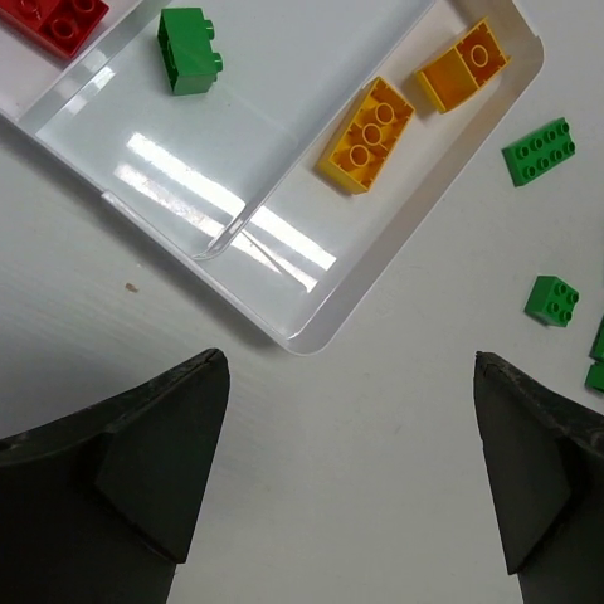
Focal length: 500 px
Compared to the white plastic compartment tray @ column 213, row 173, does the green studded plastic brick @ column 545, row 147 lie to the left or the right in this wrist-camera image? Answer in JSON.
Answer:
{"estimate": "right"}
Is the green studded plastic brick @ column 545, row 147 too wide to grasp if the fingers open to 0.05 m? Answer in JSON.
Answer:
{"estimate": false}
